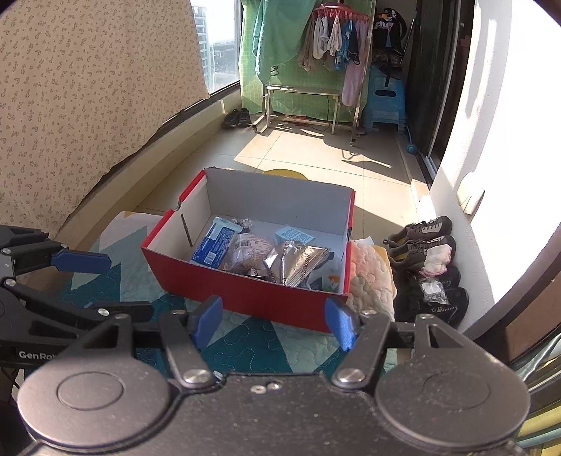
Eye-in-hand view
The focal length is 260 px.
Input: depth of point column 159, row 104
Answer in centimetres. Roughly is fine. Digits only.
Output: 99
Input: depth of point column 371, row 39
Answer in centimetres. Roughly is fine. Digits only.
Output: 125
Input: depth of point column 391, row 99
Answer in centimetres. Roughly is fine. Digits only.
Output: 166
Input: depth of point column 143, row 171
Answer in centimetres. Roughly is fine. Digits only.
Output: 118
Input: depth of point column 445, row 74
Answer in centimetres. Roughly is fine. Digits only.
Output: 109
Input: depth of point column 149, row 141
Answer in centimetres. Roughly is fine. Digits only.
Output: 119
